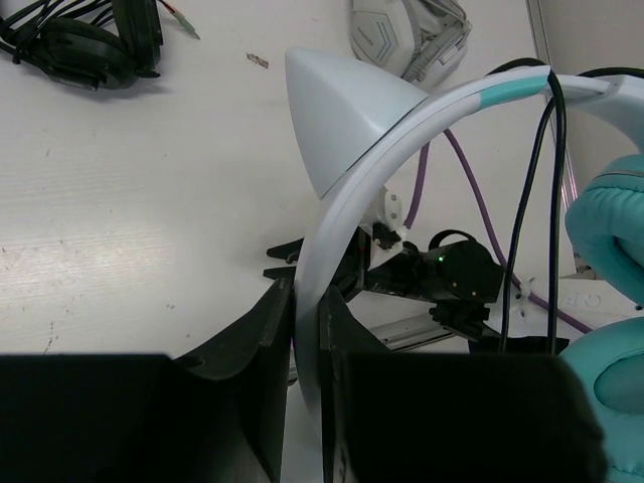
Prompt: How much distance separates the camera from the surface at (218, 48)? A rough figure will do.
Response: 506 mm

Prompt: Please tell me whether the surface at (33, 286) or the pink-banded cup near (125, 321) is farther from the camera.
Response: The camera can't see the pink-banded cup from here.

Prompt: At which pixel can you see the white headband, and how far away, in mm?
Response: (403, 131), 114 mm

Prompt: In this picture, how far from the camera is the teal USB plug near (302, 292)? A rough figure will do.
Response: I don't see any teal USB plug in this image.

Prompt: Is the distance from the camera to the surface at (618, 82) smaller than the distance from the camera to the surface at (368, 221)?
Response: yep

